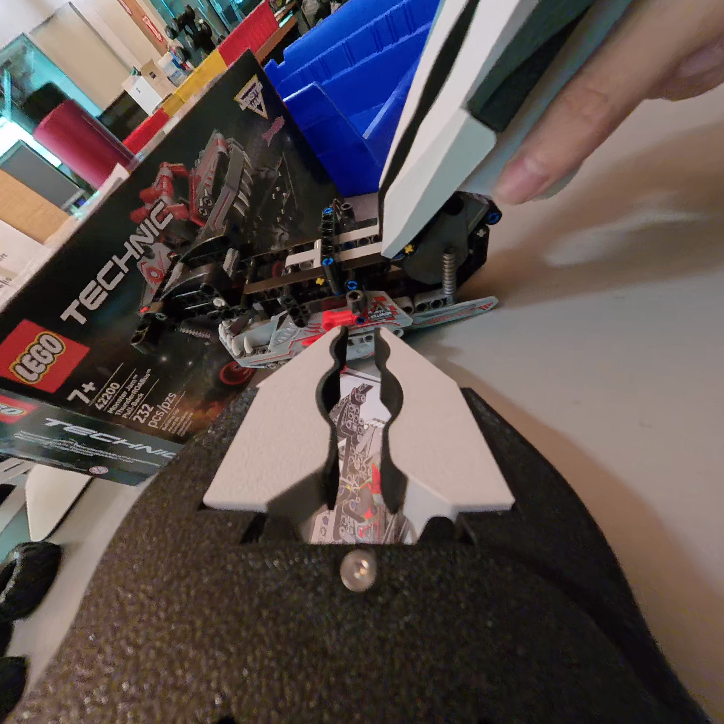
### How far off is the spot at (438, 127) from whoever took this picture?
roughly 9.3 cm

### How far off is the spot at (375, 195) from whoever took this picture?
roughly 30.9 cm

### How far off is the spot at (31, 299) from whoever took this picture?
roughly 15.5 cm

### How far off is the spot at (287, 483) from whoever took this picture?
roughly 6.7 cm

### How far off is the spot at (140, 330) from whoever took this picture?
roughly 15.4 cm

